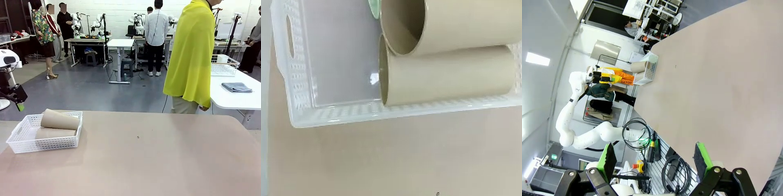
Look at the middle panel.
* **depth of the basket at (324, 108):** 376 millimetres
* **point (395, 120) vs point (455, 90) closest:** point (455, 90)
* **the brown cup at (452, 81) distance from viewpoint:** 304 millimetres
* **lens-to-point (370, 23) distance:** 377 millimetres
* **true distance the brown cup at (452, 81) to the basket at (324, 108):** 176 millimetres
* **range to point (435, 105):** 315 millimetres
* **more distant: point (369, 158) or point (422, 48):** point (369, 158)
